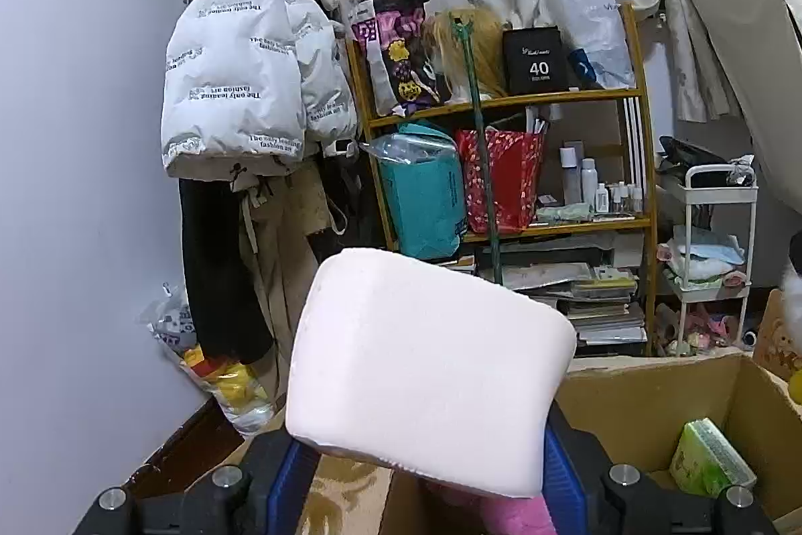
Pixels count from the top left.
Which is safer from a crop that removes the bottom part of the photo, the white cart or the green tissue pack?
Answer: the white cart
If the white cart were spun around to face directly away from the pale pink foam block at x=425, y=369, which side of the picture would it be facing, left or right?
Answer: right
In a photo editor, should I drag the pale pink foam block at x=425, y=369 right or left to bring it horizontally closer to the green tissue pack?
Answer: right
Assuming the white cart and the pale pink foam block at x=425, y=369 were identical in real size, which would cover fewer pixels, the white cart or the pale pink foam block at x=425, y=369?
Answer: the white cart
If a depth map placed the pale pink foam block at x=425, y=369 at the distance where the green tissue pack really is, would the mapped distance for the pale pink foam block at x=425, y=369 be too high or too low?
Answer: too high
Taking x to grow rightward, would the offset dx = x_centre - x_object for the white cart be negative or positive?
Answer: negative
